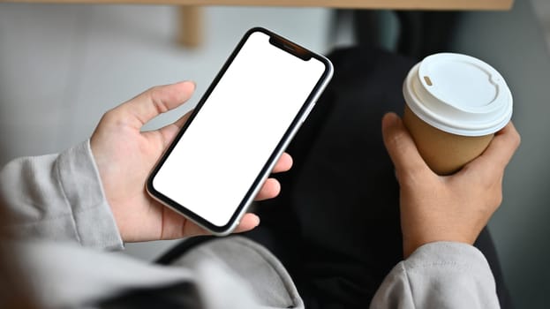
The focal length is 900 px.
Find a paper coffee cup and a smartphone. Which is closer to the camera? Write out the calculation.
Paper coffee cup: at (454, 109), depth ≈ 59.8 cm
Smartphone: at (238, 131), depth ≈ 66.1 cm
Comparison: 59.8 < 66.1
Closer to the camera: paper coffee cup
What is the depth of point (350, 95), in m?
0.734
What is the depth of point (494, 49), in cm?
80.3
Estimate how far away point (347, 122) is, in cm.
72.7
